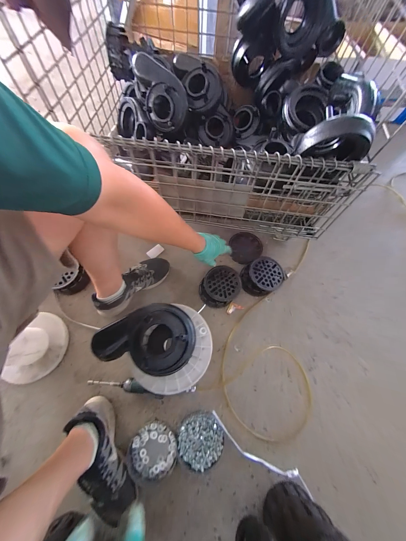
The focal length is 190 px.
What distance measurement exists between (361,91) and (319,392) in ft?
2.643

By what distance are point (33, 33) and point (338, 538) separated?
112.2cm

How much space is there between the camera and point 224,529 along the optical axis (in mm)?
475

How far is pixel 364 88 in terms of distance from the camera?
1.362ft

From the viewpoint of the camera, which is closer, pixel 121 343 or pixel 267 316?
pixel 121 343

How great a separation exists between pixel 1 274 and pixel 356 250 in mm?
1116

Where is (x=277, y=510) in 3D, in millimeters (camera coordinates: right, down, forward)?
(183, 591, 464)

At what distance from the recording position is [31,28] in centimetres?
36.3

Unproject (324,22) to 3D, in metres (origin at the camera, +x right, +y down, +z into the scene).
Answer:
(0.361, -0.737, 0.560)

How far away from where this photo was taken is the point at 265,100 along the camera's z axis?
66.5 cm

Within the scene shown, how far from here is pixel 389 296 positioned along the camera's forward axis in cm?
73.4

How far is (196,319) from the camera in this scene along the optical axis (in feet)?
1.533

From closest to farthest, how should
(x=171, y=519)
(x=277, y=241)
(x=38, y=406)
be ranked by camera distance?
(x=171, y=519)
(x=38, y=406)
(x=277, y=241)

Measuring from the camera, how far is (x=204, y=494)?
51.3cm

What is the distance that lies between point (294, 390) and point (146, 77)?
1.102 metres

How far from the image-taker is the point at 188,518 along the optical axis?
48.5 centimetres

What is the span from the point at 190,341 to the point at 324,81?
80.0 cm

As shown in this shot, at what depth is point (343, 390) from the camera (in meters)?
0.600

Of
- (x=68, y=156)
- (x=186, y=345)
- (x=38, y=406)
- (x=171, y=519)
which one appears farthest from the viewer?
(x=38, y=406)

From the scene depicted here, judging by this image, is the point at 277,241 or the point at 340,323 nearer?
the point at 340,323

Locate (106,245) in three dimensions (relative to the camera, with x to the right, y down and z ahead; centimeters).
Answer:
(-22.0, -5.7, 42.9)

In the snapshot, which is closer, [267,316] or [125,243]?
[267,316]

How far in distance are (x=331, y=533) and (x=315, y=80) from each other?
1.067m
